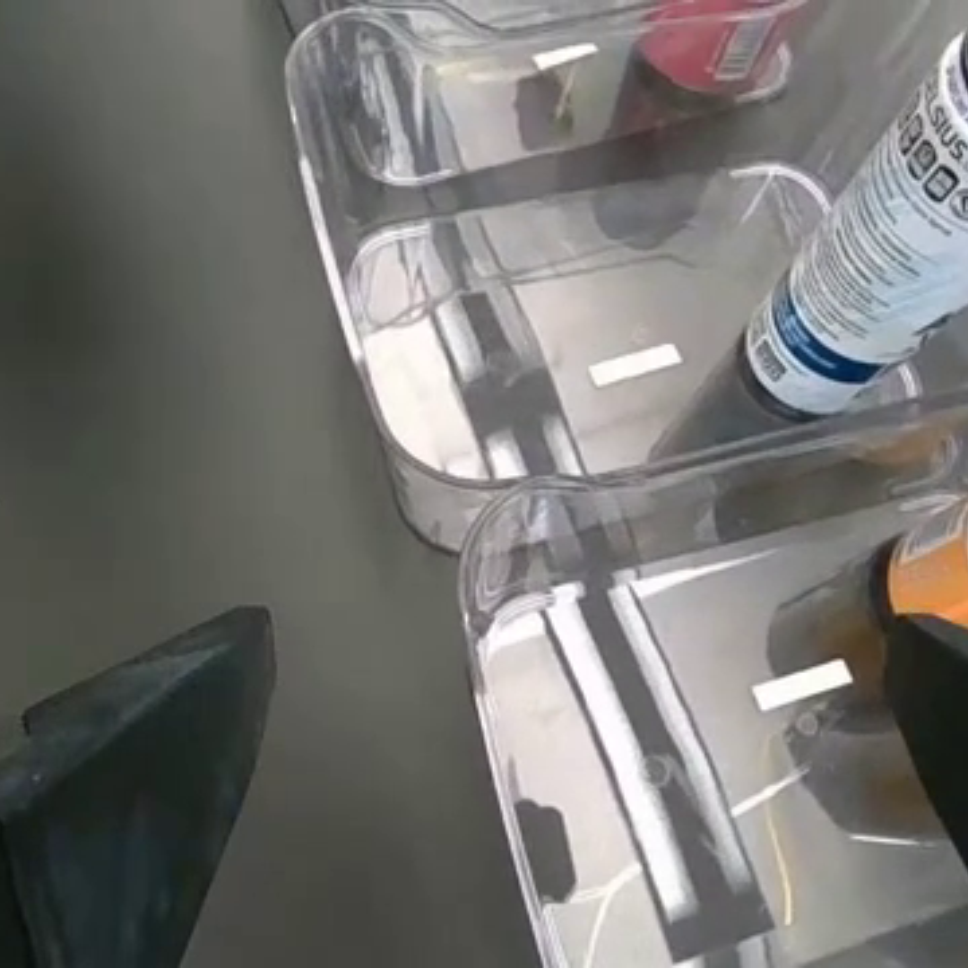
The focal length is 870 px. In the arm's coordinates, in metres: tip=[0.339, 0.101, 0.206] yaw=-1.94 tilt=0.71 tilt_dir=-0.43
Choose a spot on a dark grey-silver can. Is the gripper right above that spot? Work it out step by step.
Dark grey-silver can: at (931, 200)
Spot straight below the gripper: (502, 749)
Gap right in the picture ≈ 0.116 m
Gap up in the picture ≈ 0.144 m
Picture right, in the arm's axes = (cos(yaw), sin(yaw)) = (cos(-1.94), sin(-1.94)) = (-0.361, -0.933)
Picture up, in the arm's axes = (-sin(yaw), cos(yaw)) = (0.933, -0.361)
Move = gap right · picture right + gap up · picture up = 0.116 · (-0.361, -0.933) + 0.144 · (0.933, -0.361) = (0.092, -0.160) m
Goal = tip + move = (0.339, 0.101) + (0.092, -0.160) = (0.431, -0.059) m
Length of the move = √(0.092² + (-0.160)²) = 0.185 m
Lined up (within 0.02 m)? 0.185 ≥ 0.02, so no
